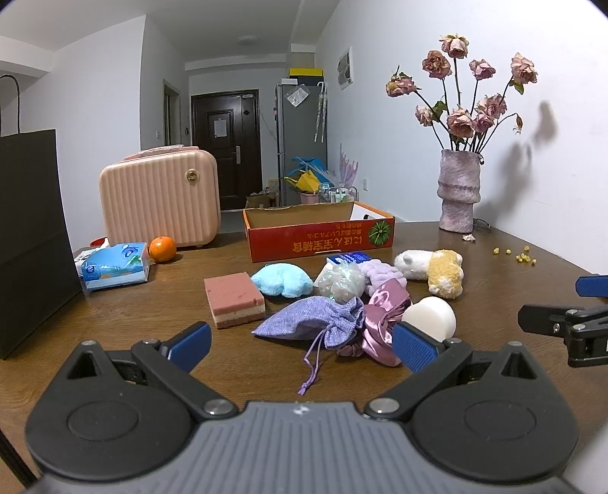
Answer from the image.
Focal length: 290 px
Work out how long the light blue plush at (283, 280) is. I need it in cm. A rough figure will do. Answer in JSON.
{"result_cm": 10}
What's the camera depth reading for the empty red cardboard box at (321, 236) (cm)? A rough figure will do. Answer in JSON.
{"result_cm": 59}
Which is closer to the camera if you compare the pink satin bow at (382, 319) and the tissue pack at (116, 264)? Answer in JSON.
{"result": "pink satin bow"}
What is the distance between the camera and the light blue plush at (283, 280) (cm)? A rough figure will do. Answer in JSON.
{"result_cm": 42}
Of the two, the lavender drawstring pouch at (310, 317) and the pink sponge at (234, 299), which one is farther back? Answer in JSON.
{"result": "pink sponge"}
Tell me how far into the scene the pink case at (160, 196) sits, measured from the camera. I need it in cm. A rough figure will do. Answer in JSON.
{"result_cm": 60}
